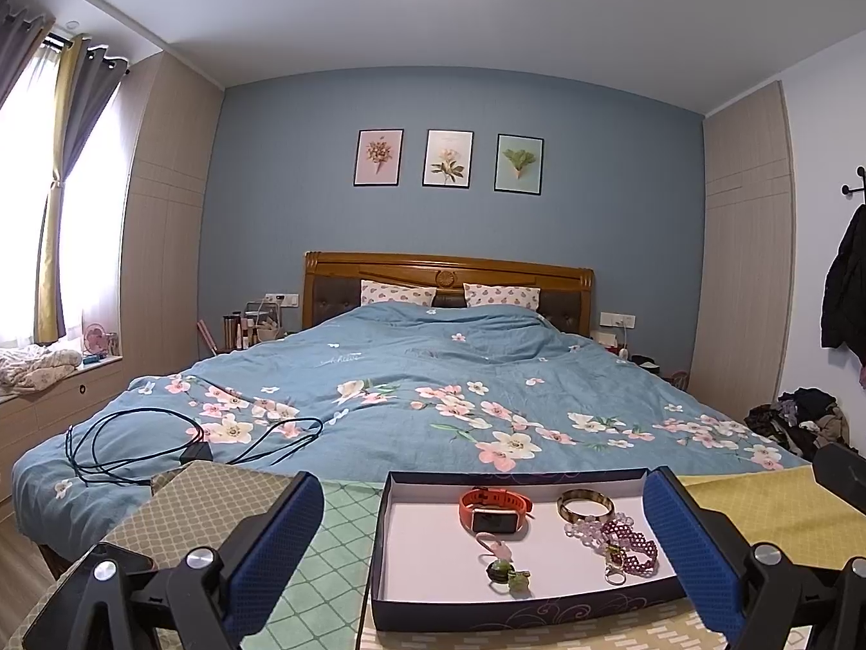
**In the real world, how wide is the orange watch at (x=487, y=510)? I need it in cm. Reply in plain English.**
About 6.6 cm, judging by the image.

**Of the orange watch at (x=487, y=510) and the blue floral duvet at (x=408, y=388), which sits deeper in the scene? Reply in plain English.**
the blue floral duvet

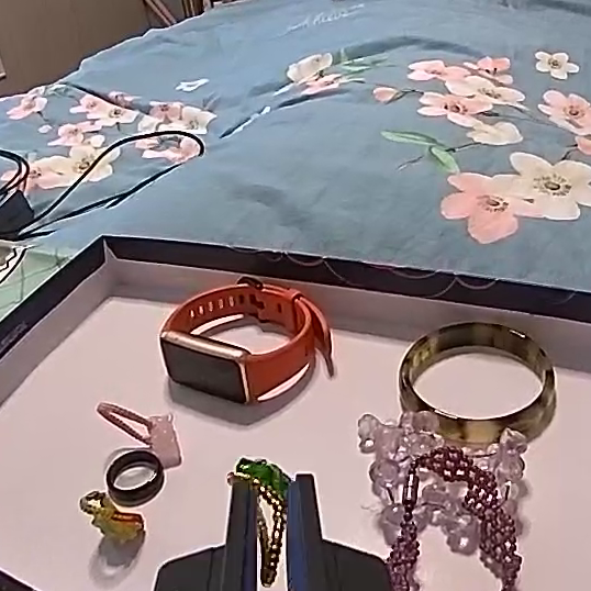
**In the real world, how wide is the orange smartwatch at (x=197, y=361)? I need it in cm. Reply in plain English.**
About 7.0 cm, judging by the image.

